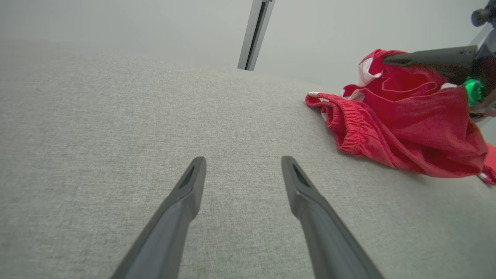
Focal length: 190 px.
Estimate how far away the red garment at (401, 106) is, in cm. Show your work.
True size ≈ 11.6 cm
Edges: (384, 164), (414, 66)
Apparent size = √((414 − 384)² + (164 − 66)²) = 102 px
Depth = focal length × true size ÷ apparent size = 190 × 11.6 ÷ 102 = 21.6 cm
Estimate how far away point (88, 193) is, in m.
0.126
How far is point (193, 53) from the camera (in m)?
0.651
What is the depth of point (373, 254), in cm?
15.5
